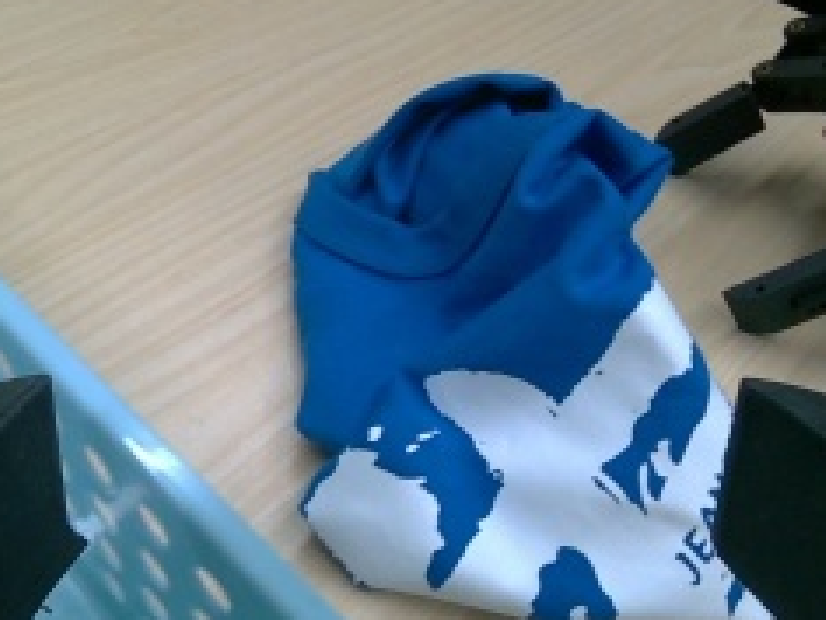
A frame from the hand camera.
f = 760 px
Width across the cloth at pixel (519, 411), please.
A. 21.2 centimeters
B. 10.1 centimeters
B.
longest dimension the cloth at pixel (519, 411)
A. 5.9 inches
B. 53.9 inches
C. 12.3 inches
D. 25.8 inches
A.
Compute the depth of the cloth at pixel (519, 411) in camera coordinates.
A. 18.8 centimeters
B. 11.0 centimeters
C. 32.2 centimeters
A.
